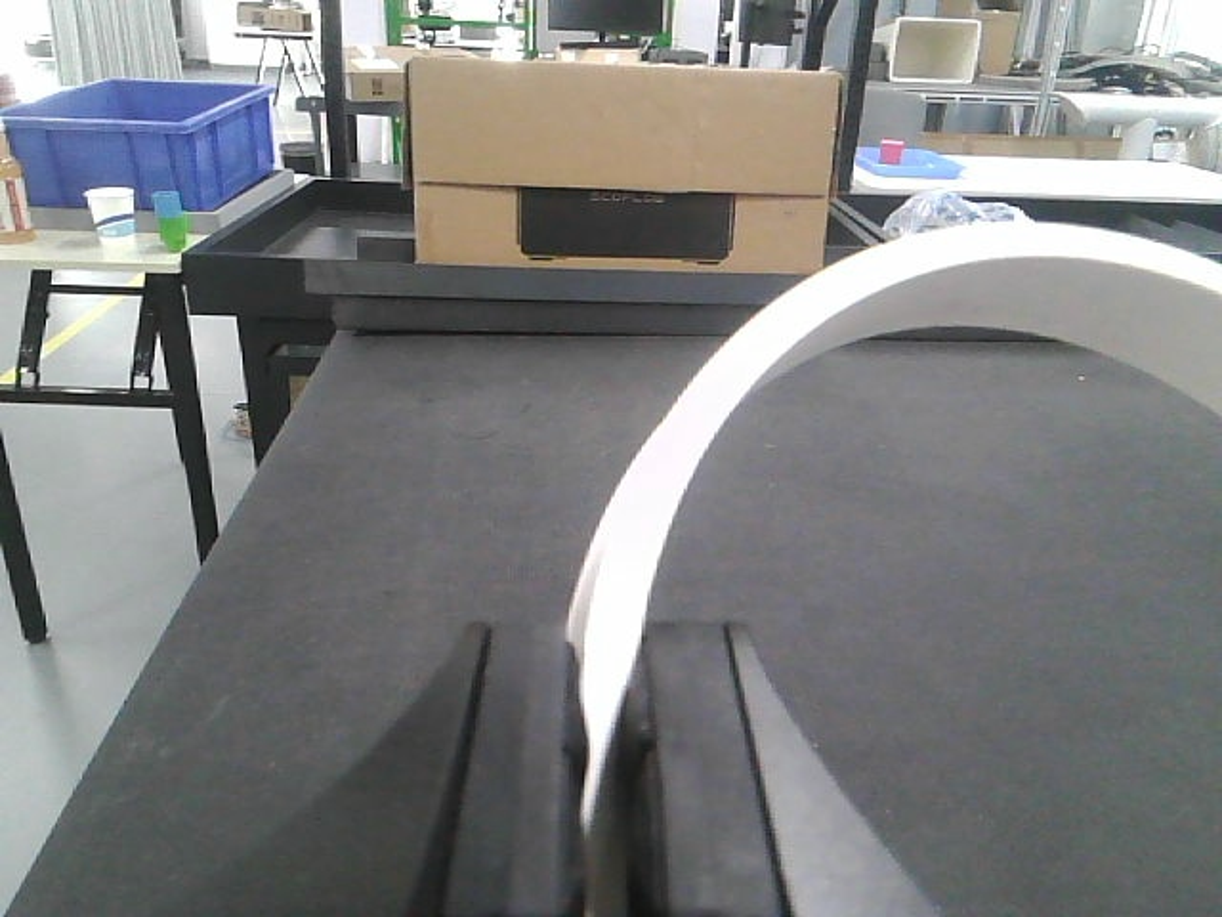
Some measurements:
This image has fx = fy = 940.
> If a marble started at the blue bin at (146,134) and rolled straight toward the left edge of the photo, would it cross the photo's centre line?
No
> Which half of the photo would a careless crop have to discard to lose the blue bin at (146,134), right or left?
Left
